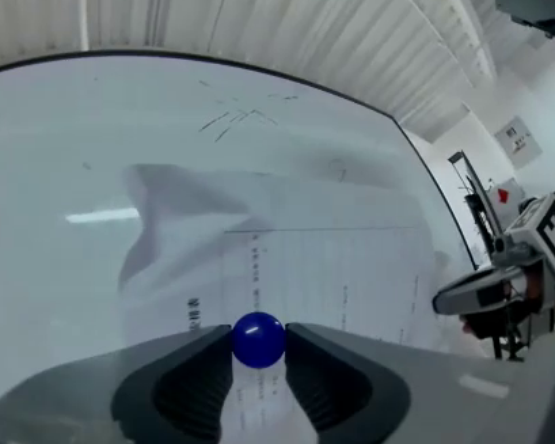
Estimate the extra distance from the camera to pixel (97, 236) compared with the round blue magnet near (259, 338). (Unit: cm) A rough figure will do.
3 centimeters
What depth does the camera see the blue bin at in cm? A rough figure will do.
not in this picture
